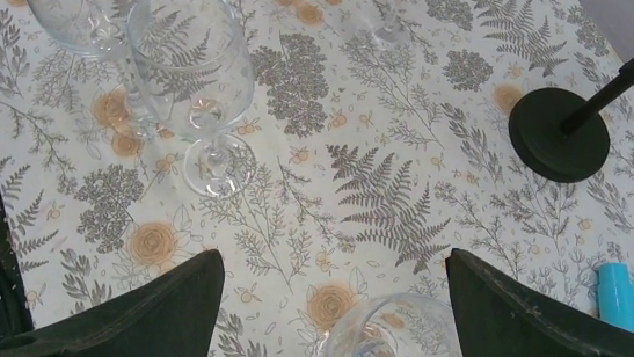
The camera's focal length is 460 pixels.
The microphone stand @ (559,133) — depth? About 19.5 inches from the camera.
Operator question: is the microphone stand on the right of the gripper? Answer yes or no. yes
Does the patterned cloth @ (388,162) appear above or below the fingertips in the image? In the image, the patterned cloth @ (388,162) is above the fingertips.
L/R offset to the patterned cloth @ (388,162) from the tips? I'd say 2.0 inches to the right.
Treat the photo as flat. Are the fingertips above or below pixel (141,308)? In the photo, the fingertips are above pixel (141,308).
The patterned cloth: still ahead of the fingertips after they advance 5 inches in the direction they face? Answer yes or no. yes
